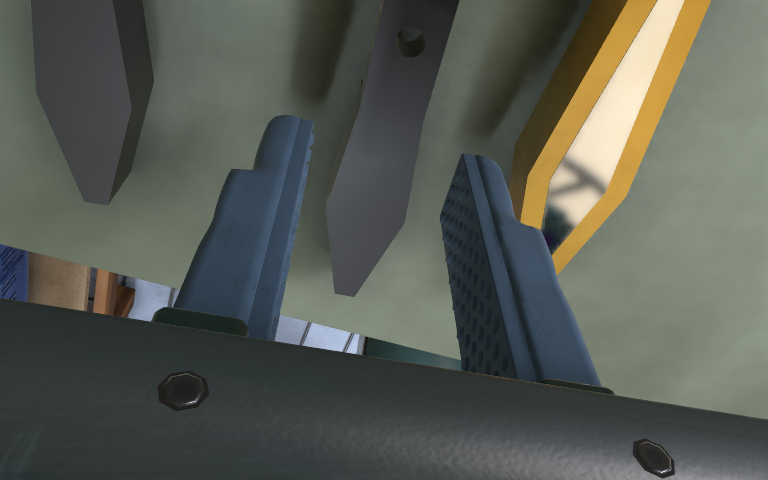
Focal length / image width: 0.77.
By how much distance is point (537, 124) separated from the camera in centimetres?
16.0

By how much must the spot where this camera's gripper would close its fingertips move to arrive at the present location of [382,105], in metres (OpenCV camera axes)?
(0.001, -0.015, -0.007)

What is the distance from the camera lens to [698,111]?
0.543 ft

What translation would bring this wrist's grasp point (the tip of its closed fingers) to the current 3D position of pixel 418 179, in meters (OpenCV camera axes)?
(0.011, 0.000, 0.026)

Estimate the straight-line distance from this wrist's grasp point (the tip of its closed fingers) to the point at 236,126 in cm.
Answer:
4.5

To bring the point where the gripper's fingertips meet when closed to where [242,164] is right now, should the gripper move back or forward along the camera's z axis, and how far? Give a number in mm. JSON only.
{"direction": "forward", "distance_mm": 23}

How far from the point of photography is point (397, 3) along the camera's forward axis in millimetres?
131

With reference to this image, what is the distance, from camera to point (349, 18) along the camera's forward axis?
15.0 cm

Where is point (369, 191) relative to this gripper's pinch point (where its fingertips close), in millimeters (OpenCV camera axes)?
(-3, 5, 7)

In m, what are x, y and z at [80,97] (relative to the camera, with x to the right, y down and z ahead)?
(-0.073, -0.034, 0.143)

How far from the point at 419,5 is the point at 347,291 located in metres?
0.085

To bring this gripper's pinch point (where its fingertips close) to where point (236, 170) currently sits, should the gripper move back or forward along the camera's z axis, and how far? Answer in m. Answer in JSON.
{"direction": "back", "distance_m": 0.035}

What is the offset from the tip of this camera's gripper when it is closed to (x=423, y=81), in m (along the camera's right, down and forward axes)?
(0.010, -0.020, -0.010)

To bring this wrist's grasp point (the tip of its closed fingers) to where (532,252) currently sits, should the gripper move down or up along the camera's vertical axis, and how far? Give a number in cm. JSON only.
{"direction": "down", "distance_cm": 2.0}

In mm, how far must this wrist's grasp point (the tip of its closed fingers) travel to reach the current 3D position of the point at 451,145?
30

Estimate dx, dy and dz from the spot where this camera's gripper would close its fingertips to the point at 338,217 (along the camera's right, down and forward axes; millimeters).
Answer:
(-11, 11, 12)

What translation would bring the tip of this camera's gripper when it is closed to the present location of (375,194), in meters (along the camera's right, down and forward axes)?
(-0.001, 0.005, 0.008)

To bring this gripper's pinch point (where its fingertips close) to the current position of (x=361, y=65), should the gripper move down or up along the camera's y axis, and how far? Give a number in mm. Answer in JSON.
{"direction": "up", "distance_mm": 28}

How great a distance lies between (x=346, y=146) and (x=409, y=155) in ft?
0.053

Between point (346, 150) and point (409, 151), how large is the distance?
16 millimetres
